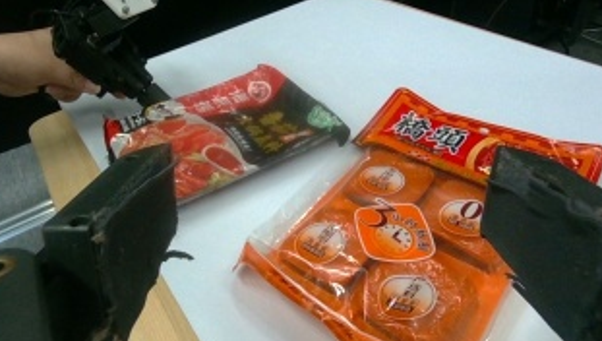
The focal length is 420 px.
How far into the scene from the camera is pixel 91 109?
498 millimetres

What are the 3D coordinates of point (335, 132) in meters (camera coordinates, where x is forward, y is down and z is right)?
(0.396, -0.036, 0.032)

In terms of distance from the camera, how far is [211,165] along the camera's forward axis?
0.363 meters

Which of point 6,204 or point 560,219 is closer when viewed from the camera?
point 560,219

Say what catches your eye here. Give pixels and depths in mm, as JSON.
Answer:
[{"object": "orange packet", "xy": [405, 239], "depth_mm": 289}]

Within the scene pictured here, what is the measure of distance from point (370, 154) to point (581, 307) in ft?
0.972

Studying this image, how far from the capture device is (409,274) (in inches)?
10.64

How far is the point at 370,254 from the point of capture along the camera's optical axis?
0.921 ft

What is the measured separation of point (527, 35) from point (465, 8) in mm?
269

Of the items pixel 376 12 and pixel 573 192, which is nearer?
pixel 573 192

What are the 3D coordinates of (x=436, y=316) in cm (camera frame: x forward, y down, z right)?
(24.7, 8.4, 7.7)

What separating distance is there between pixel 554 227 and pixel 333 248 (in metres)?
0.212

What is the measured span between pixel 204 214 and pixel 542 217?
0.304 meters

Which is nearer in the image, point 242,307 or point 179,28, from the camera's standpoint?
point 242,307

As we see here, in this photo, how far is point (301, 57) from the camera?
551 millimetres

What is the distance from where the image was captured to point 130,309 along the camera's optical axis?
0.074 metres

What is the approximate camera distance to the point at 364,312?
256mm

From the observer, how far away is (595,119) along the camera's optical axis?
0.402 meters
